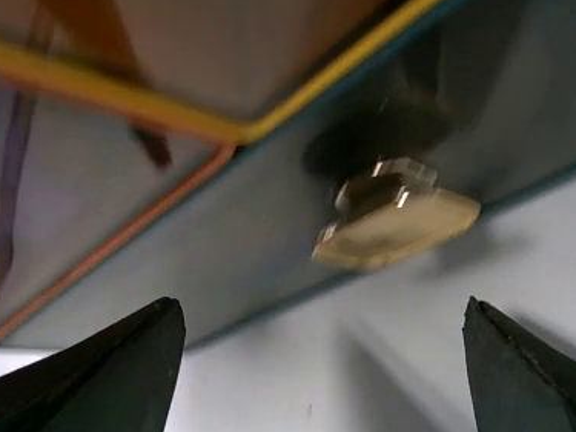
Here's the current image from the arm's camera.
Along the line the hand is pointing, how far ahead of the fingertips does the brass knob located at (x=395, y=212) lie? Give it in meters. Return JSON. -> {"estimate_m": 0.008}
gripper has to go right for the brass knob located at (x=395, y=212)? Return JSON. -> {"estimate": true}
